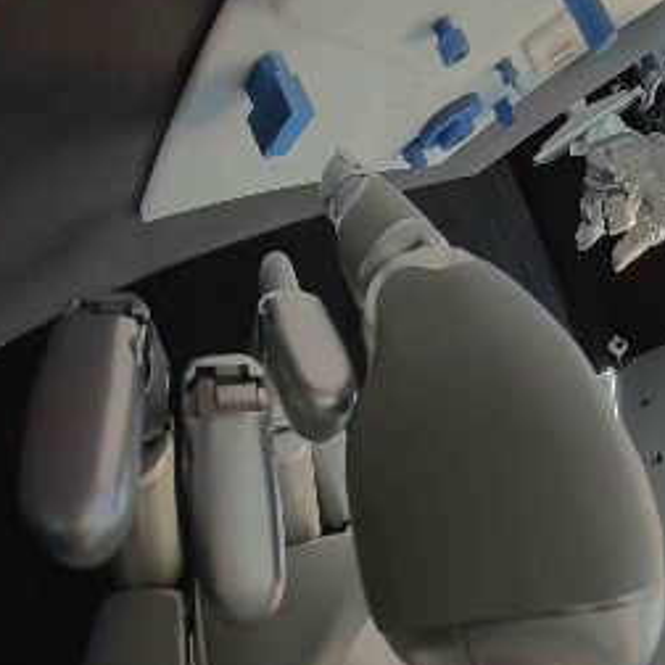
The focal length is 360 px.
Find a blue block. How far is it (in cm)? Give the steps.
Pixel: (281, 106)
Endpoints: (259, 63), (292, 146)
Size in the image = sqrt((292 - 259)^2 + (146 - 63)^2) = 89 px
True size: about 2.8 cm
Distance from the camera = focal length * true size / size in the image = 360 * 2.8 / 89 = 11.3 cm
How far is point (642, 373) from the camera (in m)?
2.357
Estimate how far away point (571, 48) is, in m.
0.259
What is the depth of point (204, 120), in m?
0.123
